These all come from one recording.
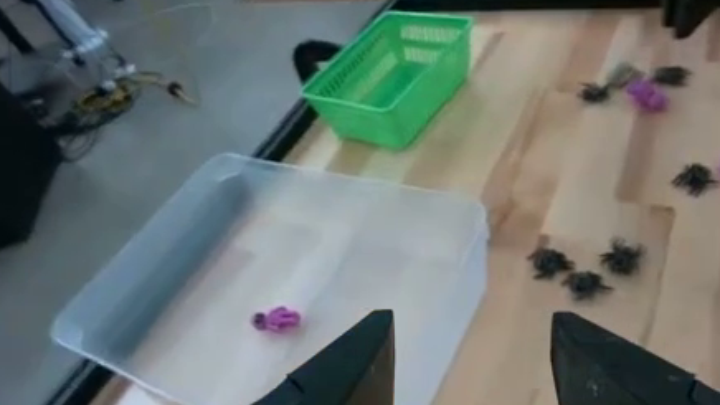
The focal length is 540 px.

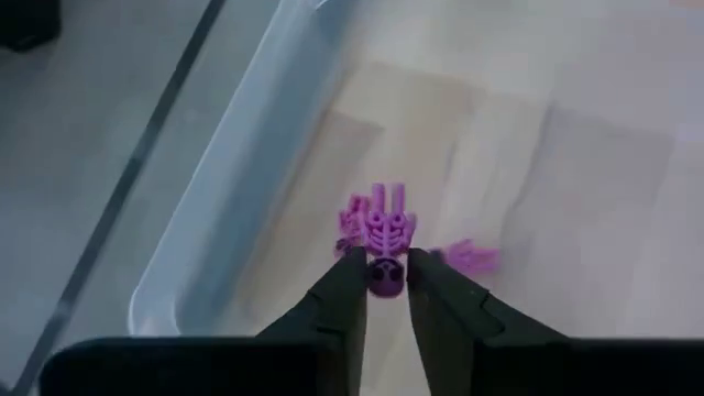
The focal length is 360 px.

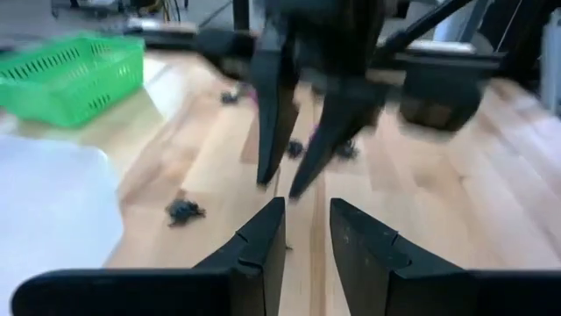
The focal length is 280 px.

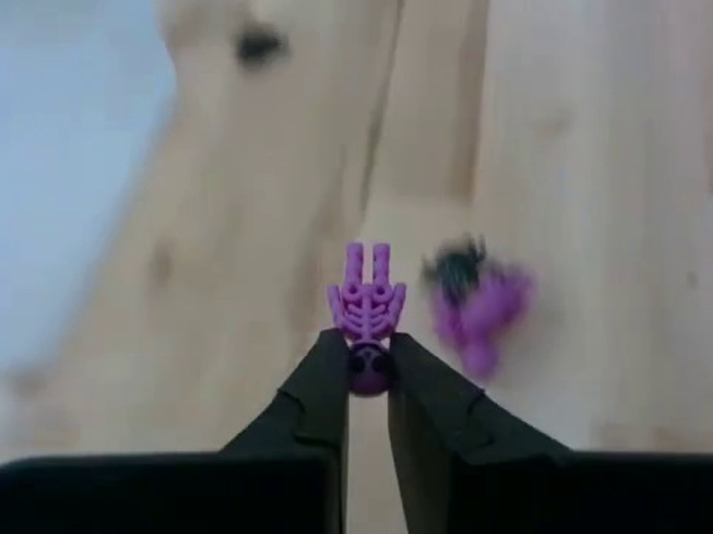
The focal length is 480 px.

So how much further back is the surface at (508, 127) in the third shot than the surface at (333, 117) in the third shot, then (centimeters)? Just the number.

18.6

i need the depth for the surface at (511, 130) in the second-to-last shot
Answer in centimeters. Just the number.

35.3

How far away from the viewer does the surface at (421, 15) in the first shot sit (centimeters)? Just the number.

55.2

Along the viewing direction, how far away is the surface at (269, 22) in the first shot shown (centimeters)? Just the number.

295.9

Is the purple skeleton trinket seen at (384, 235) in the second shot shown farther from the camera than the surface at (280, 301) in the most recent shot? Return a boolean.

False

